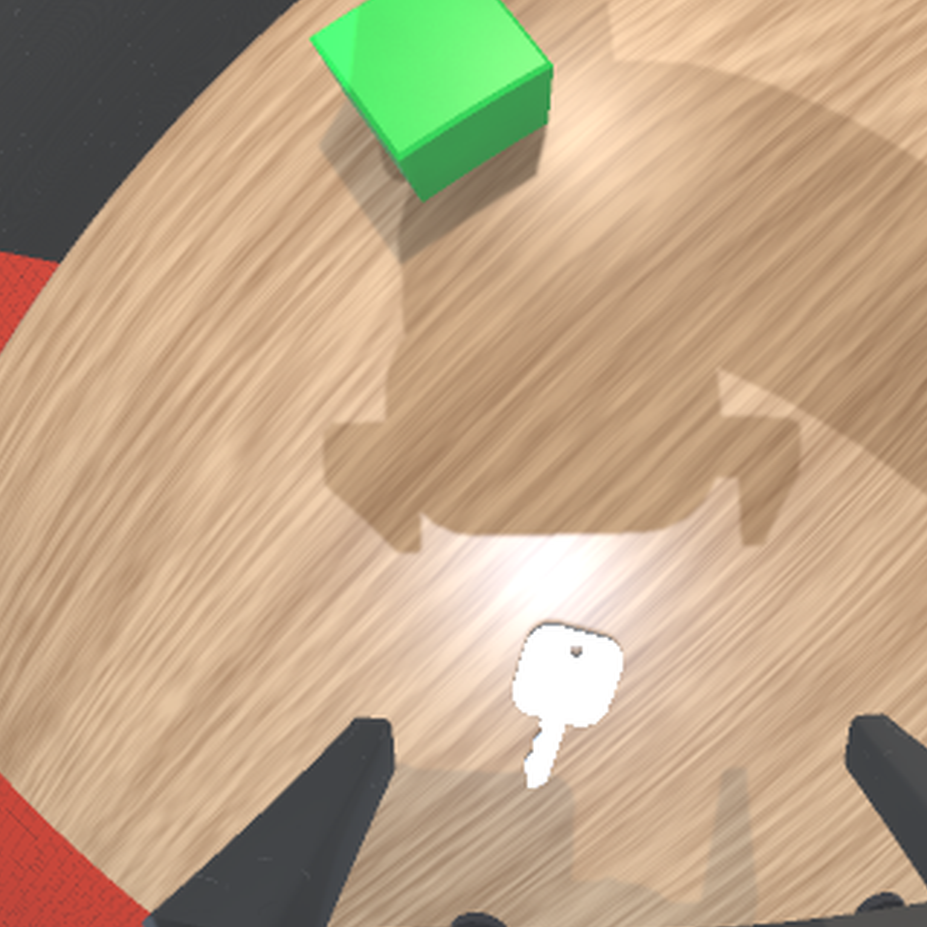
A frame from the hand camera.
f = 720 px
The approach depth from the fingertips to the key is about 8 cm.
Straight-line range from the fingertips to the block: 14 cm.
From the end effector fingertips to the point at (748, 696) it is 10 cm.
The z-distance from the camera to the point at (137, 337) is 17 cm.
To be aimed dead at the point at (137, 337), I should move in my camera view up.
